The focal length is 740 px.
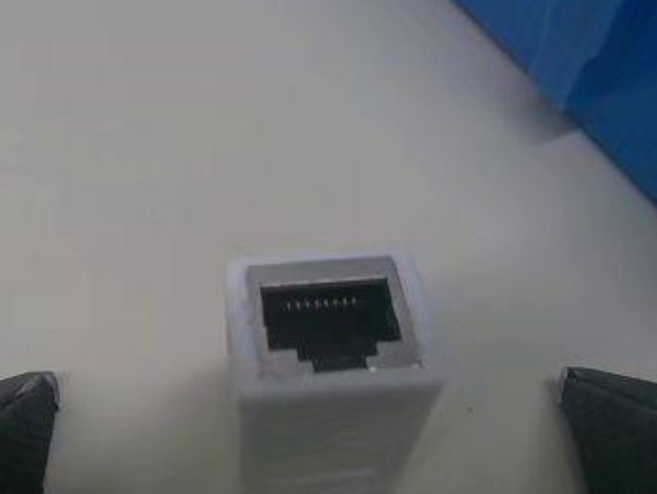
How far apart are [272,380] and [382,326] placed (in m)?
0.014

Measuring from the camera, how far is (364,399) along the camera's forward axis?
76 mm

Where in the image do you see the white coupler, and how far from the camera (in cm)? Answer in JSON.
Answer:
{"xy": [328, 380], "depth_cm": 7.4}

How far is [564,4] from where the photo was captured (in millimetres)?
129

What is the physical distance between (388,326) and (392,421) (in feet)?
0.035

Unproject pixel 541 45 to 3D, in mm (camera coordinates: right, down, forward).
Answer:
(37, -35, 137)

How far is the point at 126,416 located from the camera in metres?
0.097

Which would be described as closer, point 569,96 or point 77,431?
point 77,431

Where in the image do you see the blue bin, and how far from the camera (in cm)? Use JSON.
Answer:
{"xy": [624, 27], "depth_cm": 12.1}

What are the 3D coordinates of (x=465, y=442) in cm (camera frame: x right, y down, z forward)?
(1.9, 2.7, 10.1)

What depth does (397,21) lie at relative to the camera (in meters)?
0.169

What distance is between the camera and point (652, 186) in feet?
0.439

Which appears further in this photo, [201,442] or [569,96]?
[569,96]

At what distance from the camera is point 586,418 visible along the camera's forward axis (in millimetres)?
92

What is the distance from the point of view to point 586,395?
0.304ft

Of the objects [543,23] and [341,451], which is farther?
[543,23]

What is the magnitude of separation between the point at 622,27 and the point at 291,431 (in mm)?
84

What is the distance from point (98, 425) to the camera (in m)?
0.096
